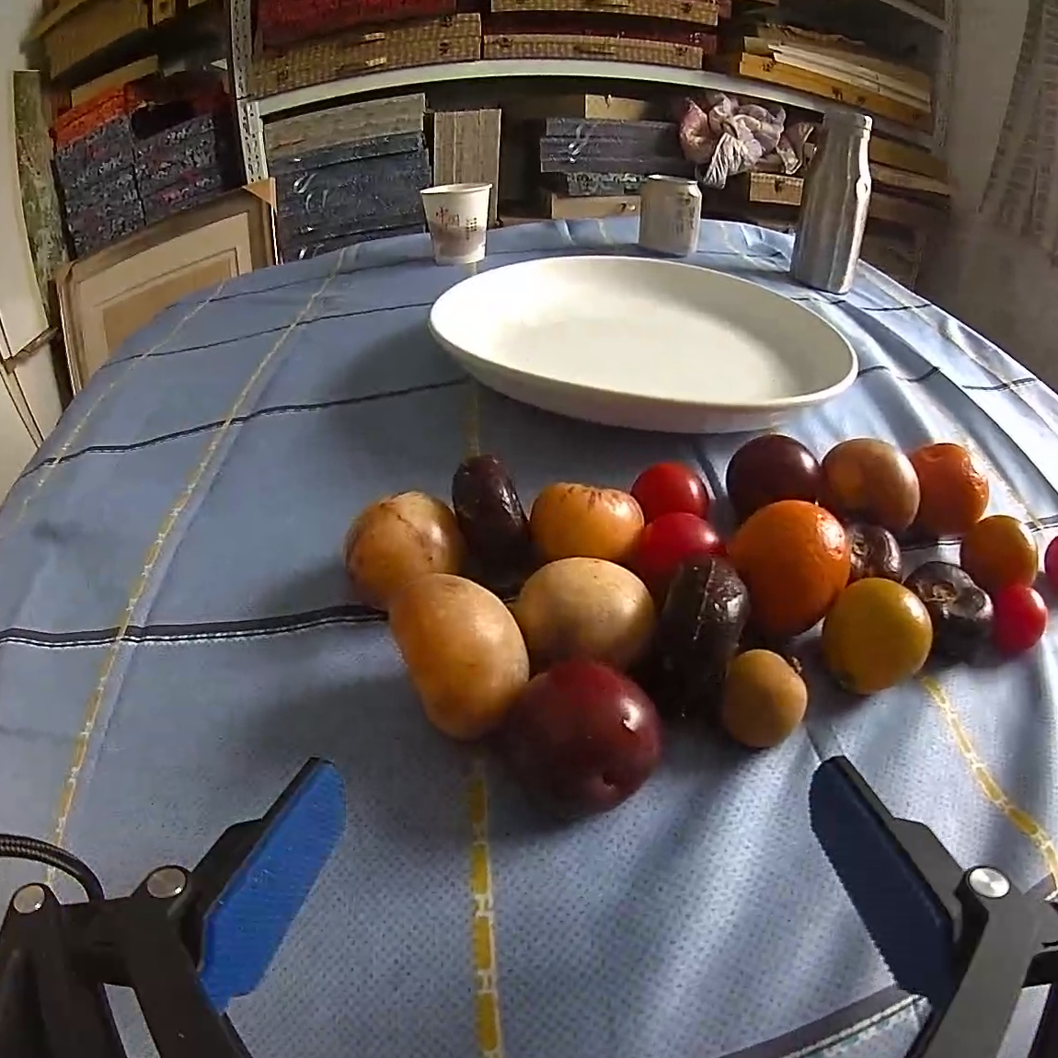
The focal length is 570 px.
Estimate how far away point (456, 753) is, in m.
0.157
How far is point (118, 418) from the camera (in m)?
0.297
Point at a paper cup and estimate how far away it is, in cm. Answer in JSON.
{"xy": [454, 209], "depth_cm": 44.1}
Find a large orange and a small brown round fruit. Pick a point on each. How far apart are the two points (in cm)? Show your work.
Large orange: pixel (792, 550), depth ≈ 16.3 cm
Small brown round fruit: pixel (766, 699), depth ≈ 14.7 cm
Offset in the image plane ≈ 4.5 cm
Depth offset = 16.3 - 14.7 = 1.6 cm
Straight-line distance = √(offset in the image plane² + depth offset²) = √(4.5² + 1.6²) = 4.8 cm
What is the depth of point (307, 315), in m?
0.406
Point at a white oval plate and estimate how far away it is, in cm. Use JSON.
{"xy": [633, 342], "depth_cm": 33.1}
